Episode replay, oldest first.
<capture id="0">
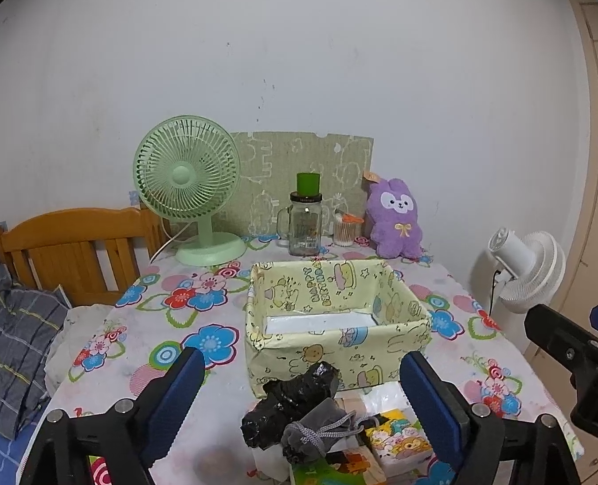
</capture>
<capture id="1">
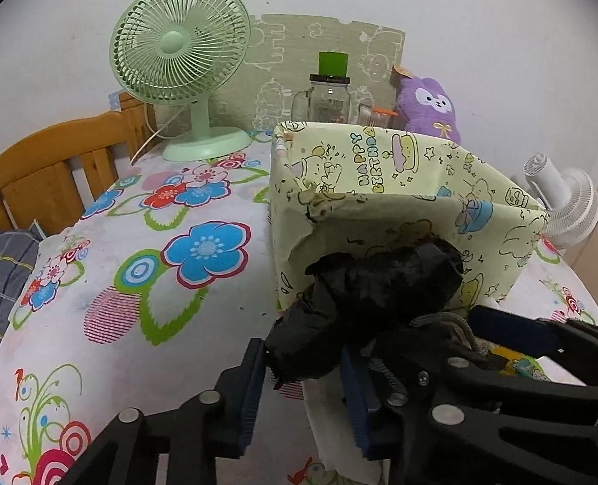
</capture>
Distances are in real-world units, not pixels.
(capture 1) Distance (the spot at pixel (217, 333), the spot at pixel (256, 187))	0.217 metres
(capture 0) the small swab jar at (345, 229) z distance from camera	0.674 metres
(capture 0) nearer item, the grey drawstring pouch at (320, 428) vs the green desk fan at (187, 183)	The grey drawstring pouch
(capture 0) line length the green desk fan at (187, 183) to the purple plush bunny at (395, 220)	0.466 metres
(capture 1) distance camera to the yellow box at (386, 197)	0.116 metres
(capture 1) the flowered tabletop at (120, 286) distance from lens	0.199 metres
